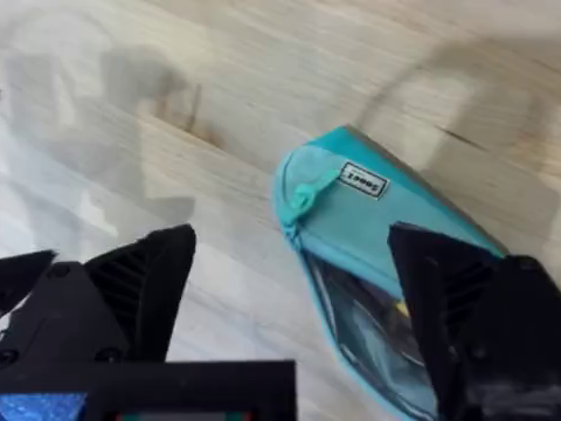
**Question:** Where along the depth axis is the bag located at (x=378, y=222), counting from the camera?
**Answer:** 27.6 cm

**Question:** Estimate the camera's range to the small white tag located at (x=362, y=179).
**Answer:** 29.4 cm

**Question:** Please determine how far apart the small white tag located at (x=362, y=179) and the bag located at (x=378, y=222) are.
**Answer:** 3.5 cm

